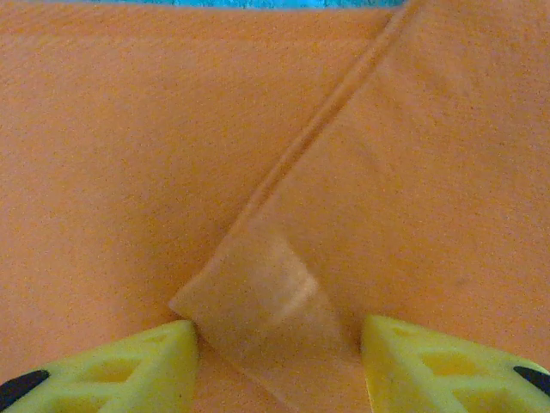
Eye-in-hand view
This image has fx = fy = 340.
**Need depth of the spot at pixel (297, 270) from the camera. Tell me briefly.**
About 9 centimetres.

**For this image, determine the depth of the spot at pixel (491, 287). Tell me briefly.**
Maybe 10 centimetres.

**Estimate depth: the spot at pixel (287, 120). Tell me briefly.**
Close to 9 centimetres.

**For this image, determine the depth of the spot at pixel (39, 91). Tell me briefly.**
I'd estimate 9 centimetres.

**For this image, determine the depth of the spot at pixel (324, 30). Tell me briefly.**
Maybe 9 centimetres.

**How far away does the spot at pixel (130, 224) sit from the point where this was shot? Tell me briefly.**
About 10 centimetres.

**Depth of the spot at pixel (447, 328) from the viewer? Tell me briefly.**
Approximately 10 centimetres.

